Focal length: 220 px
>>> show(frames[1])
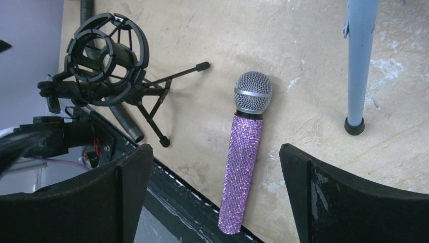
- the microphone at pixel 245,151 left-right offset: right 1.5 in
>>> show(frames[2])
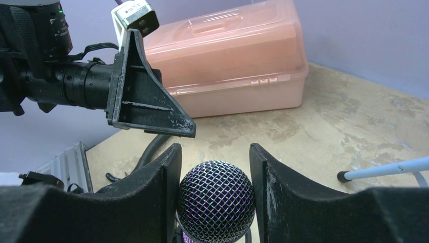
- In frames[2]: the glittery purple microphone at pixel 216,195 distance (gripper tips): 1.6 in
